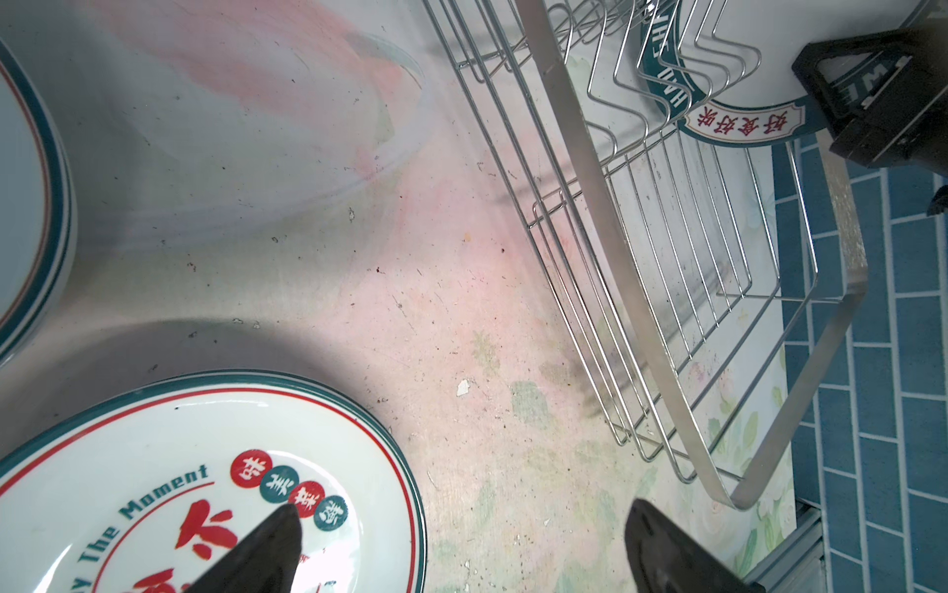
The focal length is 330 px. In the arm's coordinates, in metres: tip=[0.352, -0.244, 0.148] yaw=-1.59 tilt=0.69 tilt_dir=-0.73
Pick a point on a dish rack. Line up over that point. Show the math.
Dish rack: pixel (650, 252)
Where the gripper would land: (371, 431)
Offset right in the picture ≈ 0.299 m
Offset up in the picture ≈ 0.130 m
Picture right, in the arm's axes = (cos(yaw), sin(yaw)) = (cos(-1.59), sin(-1.59)) = (-0.019, -1.000)
Picture up, in the arm's axes = (-sin(yaw), cos(yaw)) = (1.000, -0.019)
Move = offset right * picture right + offset up * picture up = 0.299 * (-0.019, -1.000) + 0.130 * (1.000, -0.019) = (0.124, -0.301) m
Target = tip + move = (0.352, -0.244) + (0.124, -0.301) = (0.476, -0.545) m
Length of the move = sqrt(0.124^2 + (-0.301)^2) = 0.326 m
Lined up already (within 0.02 m)? 0.326 >= 0.02, so no
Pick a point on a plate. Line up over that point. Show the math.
Plate: pixel (139, 488)
Where the gripper would land: (371, 431)
Offset right in the picture ≈ -0.101 m
Offset up in the picture ≈ -0.015 m
Picture right, in the arm's axes = (cos(yaw), sin(yaw)) = (cos(-1.59), sin(-1.59)) = (-0.019, -1.000)
Picture up, in the arm's axes = (-sin(yaw), cos(yaw)) = (1.000, -0.019)
Move = offset right * picture right + offset up * picture up = -0.101 * (-0.019, -1.000) + (-0.015) * (1.000, -0.019) = (-0.013, 0.101) m
Target = tip + move = (0.352, -0.244) + (-0.013, 0.101) = (0.339, -0.143) m
Length of the move = sqrt((-0.013)^2 + 0.101^2) = 0.102 m
Lined up already (within 0.02 m)? 0.102 >= 0.02, so no
